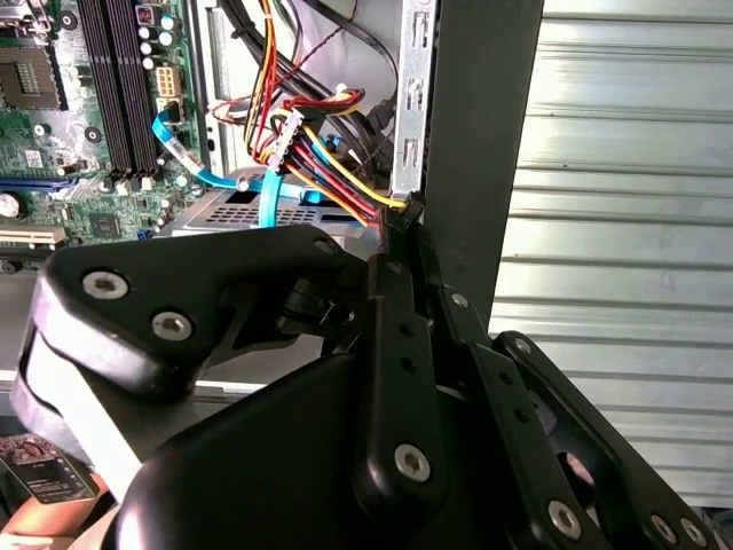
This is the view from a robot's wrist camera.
Of the surface at 682,360 and the surface at 553,62, the one farther from the camera is the surface at 682,360.
The distance between the lens and the surface at 227,39 is thirty-one centimetres.
The distance from the surface at 352,344 to the surface at 682,360 is forty-five centimetres.
Measured from the camera, the surface at 352,344 is ten centimetres away.
Between the surface at 533,276 and the surface at 143,425, the one that comes first in depth is the surface at 143,425.
